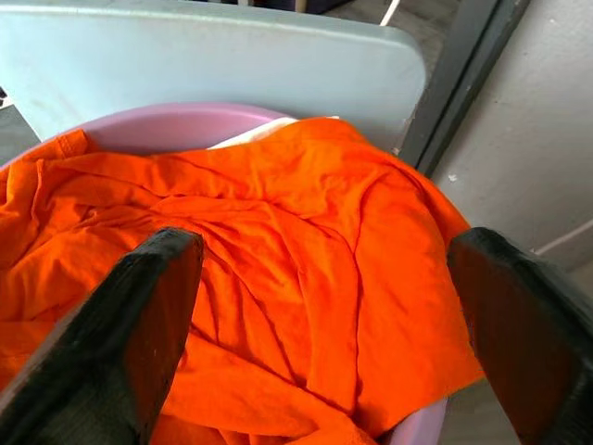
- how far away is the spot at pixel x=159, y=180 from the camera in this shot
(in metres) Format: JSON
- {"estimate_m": 0.297}
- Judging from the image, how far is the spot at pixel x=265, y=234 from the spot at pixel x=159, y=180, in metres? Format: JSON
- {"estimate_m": 0.095}
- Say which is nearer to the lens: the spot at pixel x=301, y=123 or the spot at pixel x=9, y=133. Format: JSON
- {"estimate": "spot at pixel x=301, y=123"}
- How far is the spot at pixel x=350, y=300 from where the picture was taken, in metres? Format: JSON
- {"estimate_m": 0.248}
